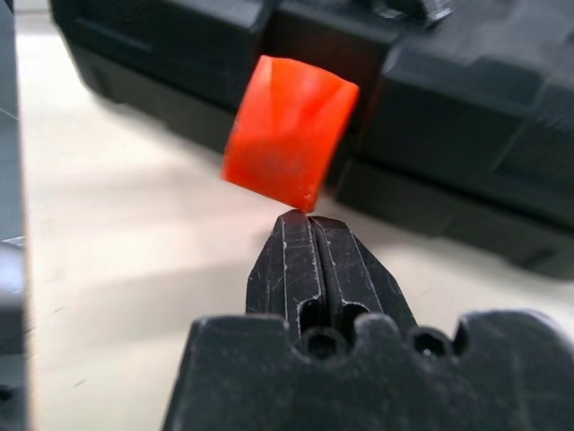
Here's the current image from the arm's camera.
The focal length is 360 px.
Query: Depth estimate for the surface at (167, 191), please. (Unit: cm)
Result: 14.2 cm
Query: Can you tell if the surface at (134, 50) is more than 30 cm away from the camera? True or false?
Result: false
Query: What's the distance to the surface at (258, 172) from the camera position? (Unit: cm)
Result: 9.5 cm
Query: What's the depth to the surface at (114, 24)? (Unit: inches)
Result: 4.8 in
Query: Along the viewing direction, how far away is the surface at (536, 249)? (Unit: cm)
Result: 12.0 cm
